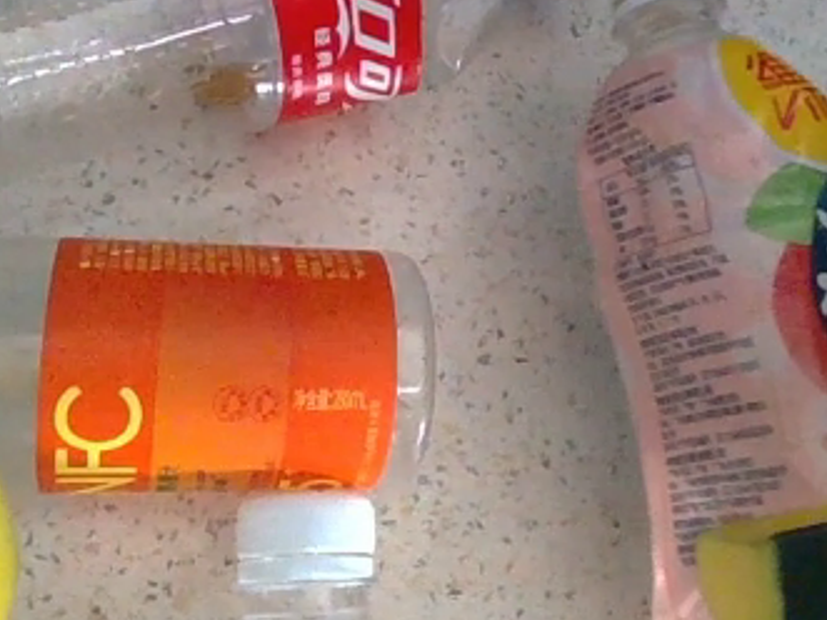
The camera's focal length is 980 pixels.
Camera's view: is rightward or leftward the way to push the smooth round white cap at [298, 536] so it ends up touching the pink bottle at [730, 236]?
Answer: rightward
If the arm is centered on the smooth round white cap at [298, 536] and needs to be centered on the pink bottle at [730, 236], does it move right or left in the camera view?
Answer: right
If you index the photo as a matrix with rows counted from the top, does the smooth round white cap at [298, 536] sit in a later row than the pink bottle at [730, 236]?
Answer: yes
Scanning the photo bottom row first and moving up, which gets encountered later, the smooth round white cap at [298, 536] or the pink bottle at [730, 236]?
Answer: the pink bottle
